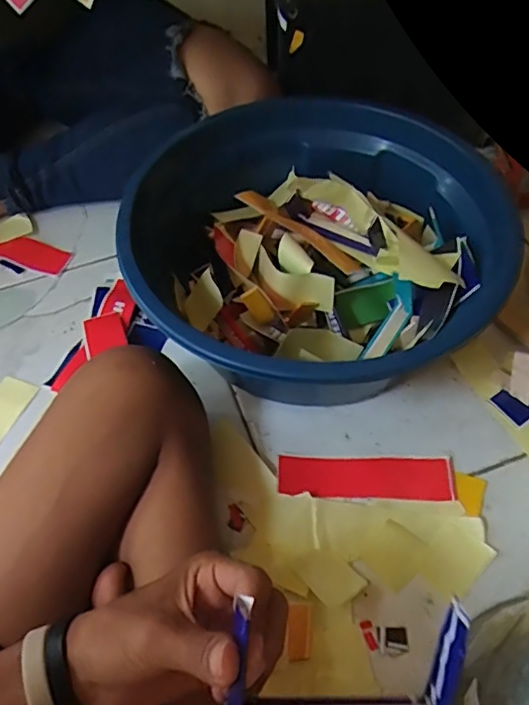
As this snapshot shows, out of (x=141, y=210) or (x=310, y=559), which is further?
(x=141, y=210)

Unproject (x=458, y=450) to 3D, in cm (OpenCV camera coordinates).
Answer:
(18.3, 9.2, 51.0)

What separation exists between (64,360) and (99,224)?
0.698 feet

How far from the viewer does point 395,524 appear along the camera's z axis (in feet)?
1.523

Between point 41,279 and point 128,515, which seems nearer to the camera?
point 128,515

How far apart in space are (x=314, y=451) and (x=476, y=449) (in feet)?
0.502

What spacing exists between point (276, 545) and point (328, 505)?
0.058 metres

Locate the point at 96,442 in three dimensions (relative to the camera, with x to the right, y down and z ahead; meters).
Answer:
(-0.124, 0.067, 0.399)

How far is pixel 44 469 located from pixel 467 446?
371 millimetres

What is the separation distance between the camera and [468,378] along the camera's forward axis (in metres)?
0.551

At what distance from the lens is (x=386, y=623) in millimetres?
429

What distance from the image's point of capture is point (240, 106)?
1.955ft

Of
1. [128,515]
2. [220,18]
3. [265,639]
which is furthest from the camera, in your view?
[220,18]

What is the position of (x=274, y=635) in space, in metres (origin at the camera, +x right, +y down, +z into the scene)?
(0.005, 0.148, 0.281)

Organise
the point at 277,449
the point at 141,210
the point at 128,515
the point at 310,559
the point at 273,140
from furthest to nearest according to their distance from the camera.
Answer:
the point at 273,140 → the point at 141,210 → the point at 277,449 → the point at 310,559 → the point at 128,515

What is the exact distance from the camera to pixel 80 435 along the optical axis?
40.0 cm

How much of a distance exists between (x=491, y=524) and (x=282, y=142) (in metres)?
0.460

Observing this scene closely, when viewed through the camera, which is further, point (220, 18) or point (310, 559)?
point (220, 18)

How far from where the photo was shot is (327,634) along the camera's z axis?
1.376ft

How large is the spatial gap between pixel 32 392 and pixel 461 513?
1.410 feet

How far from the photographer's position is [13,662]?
304 mm

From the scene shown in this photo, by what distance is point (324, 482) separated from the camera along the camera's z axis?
48.9 centimetres

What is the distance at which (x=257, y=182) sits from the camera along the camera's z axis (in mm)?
638
